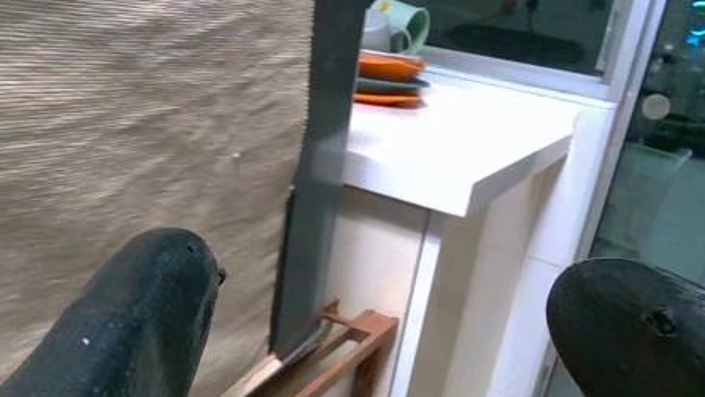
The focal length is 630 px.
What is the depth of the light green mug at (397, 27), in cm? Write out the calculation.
Physical span ≈ 7.0 cm
Edges: (392, 49), (404, 3)
Span in pixels = sqrt((404 - 392)^2 + (49 - 3)^2) = 48 px
Distance = focal length * physical span / span in pixels = 630 * 7.0 / 48 = 91.9 cm
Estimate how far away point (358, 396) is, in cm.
64.7
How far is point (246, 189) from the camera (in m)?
0.367
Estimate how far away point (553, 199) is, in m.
0.984
